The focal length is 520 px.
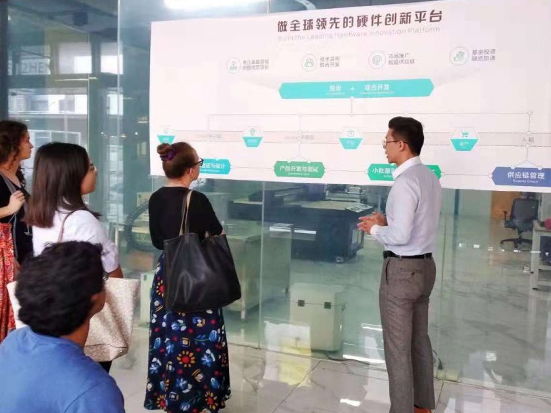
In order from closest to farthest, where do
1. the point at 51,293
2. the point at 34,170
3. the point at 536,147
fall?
the point at 51,293, the point at 34,170, the point at 536,147

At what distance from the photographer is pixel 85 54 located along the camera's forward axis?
4.23m

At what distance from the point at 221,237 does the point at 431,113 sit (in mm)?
1521

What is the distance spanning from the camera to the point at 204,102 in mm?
3692

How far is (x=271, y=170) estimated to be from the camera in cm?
349

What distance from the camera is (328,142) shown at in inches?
130

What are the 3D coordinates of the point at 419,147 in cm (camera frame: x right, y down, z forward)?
(68, -28, 243)

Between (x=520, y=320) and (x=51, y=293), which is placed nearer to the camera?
(x=51, y=293)

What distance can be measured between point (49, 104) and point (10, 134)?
2031 millimetres

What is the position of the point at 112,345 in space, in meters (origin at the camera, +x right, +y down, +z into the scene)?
(-0.64, 0.54, 2.08)

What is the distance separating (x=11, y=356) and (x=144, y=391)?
2102mm

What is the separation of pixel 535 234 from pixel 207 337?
194cm

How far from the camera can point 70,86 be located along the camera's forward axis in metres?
4.34

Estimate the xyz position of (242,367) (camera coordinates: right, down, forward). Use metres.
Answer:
(-0.21, 1.05, 3.42)

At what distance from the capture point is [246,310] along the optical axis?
152 inches

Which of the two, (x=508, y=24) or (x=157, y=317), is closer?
(x=157, y=317)

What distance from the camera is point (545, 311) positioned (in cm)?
303

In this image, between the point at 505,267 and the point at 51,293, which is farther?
the point at 505,267

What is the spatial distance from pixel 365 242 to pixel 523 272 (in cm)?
98

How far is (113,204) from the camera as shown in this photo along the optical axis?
4.24 m

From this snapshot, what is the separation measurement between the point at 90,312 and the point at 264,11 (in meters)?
2.80

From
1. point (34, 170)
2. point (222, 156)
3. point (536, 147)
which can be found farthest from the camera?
point (222, 156)

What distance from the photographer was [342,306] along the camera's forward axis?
11.6 ft
